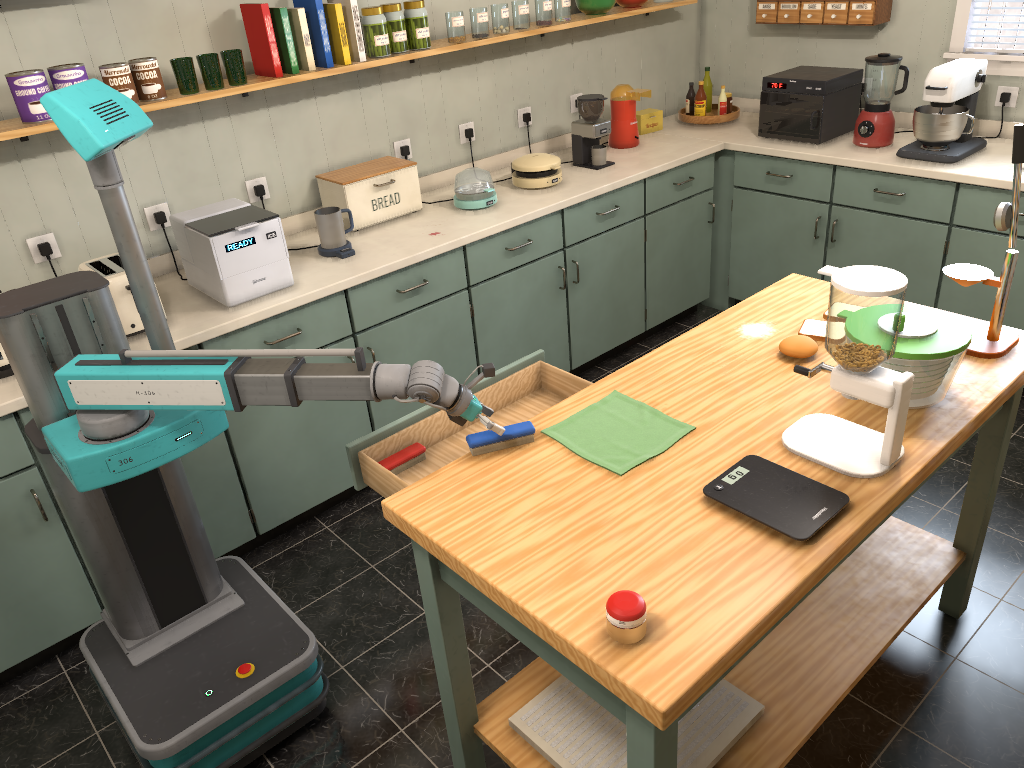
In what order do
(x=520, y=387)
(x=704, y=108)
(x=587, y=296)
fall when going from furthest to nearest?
1. (x=704, y=108)
2. (x=587, y=296)
3. (x=520, y=387)

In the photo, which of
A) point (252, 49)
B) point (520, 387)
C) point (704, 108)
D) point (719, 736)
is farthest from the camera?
point (704, 108)

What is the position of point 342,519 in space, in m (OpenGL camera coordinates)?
(-0.637, -0.509, -3.046)

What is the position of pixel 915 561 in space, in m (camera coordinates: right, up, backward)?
(1.126, -0.495, -2.264)

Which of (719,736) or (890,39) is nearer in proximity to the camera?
(719,736)

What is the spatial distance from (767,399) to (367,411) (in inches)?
62.98

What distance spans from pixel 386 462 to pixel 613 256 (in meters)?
1.999

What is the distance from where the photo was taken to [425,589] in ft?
5.599

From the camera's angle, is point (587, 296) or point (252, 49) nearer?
point (252, 49)

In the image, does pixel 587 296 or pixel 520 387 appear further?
pixel 587 296

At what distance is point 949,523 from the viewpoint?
108.09 inches

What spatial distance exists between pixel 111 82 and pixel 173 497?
1280 mm

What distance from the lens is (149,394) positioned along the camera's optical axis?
170.5 cm

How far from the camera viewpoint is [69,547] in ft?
7.879

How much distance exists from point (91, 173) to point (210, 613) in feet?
4.026

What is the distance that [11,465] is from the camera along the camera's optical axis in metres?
2.221

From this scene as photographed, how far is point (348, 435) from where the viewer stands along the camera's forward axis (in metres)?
2.962

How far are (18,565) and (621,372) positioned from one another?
5.892 feet

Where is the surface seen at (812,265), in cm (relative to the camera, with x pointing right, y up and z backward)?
(141.2, 55.7, -381.1)

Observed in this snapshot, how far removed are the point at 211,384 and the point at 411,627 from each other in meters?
1.196

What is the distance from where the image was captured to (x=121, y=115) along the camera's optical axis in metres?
1.688

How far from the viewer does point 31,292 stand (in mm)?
1851

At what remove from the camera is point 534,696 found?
197.6 cm
